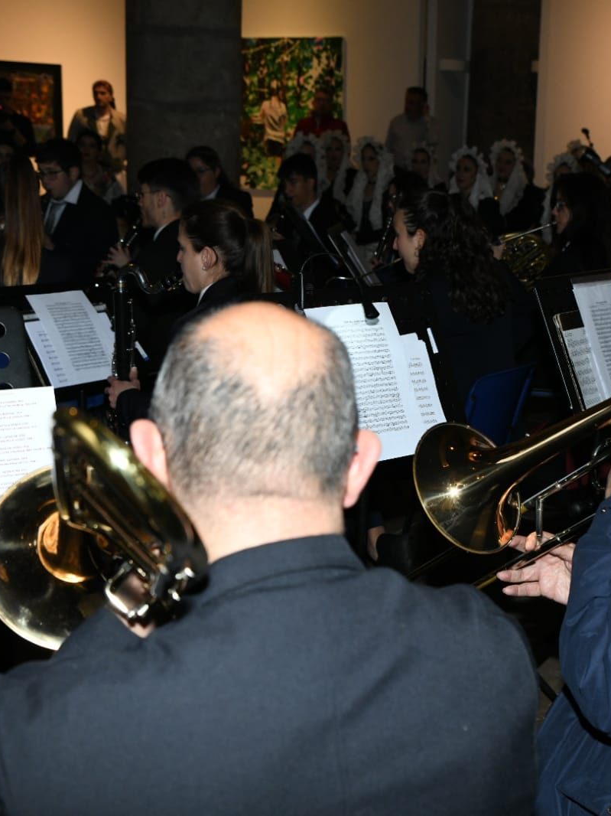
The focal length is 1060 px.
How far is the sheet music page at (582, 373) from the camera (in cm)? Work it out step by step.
Edge pixels: (573, 328), (596, 404)
Actual size ≈ 22.9 cm
Size in the image = sqrt((596 - 573)^2 + (404 - 328)^2) = 79 px
Depth = focal length * actual size / size in the image = 1060 * 22.9 / 79 = 307.3 cm
